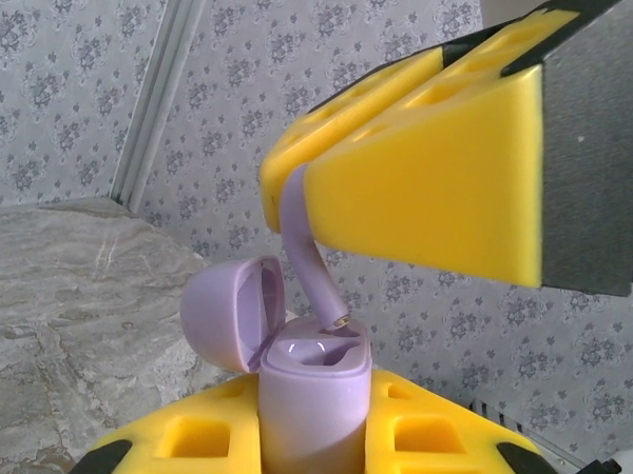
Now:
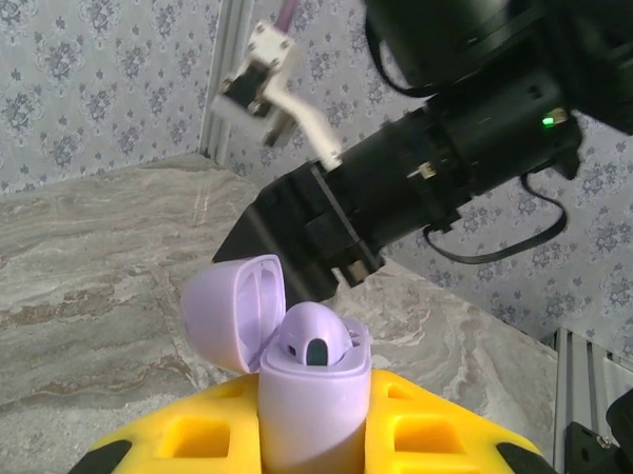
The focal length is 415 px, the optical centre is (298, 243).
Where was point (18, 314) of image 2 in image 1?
out of view
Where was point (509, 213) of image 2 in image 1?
[429, 284]
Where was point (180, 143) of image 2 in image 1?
[89, 185]
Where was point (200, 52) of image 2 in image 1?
[125, 92]
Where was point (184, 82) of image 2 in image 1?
[102, 121]
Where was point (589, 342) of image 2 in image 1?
[501, 414]
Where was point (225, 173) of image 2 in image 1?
[138, 222]
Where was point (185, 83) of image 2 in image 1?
[103, 122]
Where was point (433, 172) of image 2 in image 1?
moved
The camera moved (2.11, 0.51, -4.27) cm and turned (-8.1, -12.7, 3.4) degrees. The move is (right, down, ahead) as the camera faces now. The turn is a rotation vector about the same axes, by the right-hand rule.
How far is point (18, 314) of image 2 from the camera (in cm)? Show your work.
Match in image 1: out of view, so can't triangulate
Estimated depth ≈ 39.5 cm
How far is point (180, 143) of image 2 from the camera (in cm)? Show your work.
Match in image 1: (89, 185)
Lens distortion: small
Without the rotation = (89, 185) rotated by (8.1, 12.7, -3.4) degrees = (186, 140)
Parallax in x = 186 - 180 = 6 px, too small to triangulate
Estimated depth ≈ 82.0 cm
